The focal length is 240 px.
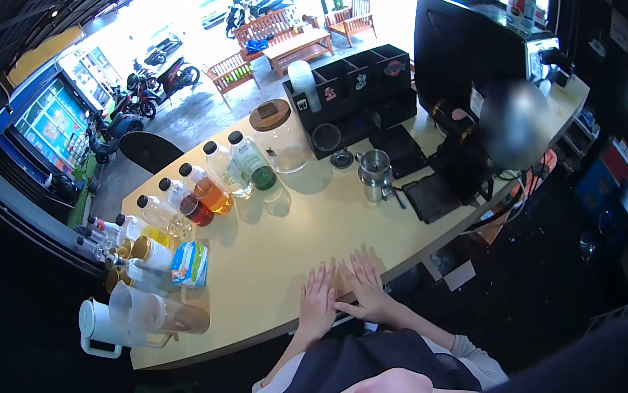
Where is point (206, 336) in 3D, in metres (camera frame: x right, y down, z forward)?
(-0.313, 0.414, 0.582)

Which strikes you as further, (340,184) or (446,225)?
(340,184)

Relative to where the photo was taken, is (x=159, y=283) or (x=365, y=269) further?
(x=159, y=283)

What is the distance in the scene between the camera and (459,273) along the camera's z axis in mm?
1022

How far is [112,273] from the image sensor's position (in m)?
0.558

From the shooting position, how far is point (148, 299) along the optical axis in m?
0.442

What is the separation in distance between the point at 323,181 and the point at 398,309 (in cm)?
44.9

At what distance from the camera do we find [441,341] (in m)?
0.367

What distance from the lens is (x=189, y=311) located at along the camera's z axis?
573mm

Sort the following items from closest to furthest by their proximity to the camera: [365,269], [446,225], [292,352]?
[292,352], [365,269], [446,225]

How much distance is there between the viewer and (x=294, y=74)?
0.631m

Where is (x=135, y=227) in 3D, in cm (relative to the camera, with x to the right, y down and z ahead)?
(-59.6, 10.1, 65.5)

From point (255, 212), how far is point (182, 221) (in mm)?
280

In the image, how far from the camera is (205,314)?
1.963ft

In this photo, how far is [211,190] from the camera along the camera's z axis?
71.6 cm

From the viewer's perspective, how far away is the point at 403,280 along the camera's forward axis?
1.214 metres

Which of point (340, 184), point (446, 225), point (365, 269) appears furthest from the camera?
point (340, 184)

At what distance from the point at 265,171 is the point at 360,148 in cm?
32.2

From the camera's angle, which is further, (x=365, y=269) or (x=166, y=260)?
(x=166, y=260)

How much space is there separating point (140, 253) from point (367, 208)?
0.687 meters

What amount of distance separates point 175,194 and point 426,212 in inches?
30.38

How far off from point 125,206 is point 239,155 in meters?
0.763

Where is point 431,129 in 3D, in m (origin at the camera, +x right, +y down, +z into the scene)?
(0.429, -0.245, 0.791)
